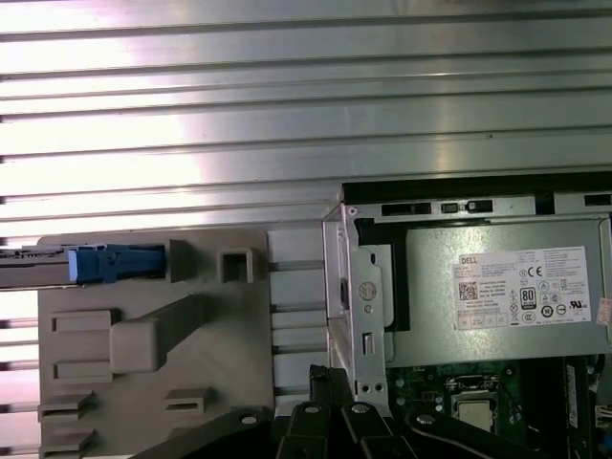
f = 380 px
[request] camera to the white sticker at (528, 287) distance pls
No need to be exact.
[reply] It's roughly 0.21 m from the lens.
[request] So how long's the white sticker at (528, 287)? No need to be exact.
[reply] Somewhere around 0.08 m.
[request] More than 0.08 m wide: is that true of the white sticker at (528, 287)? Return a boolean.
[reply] false
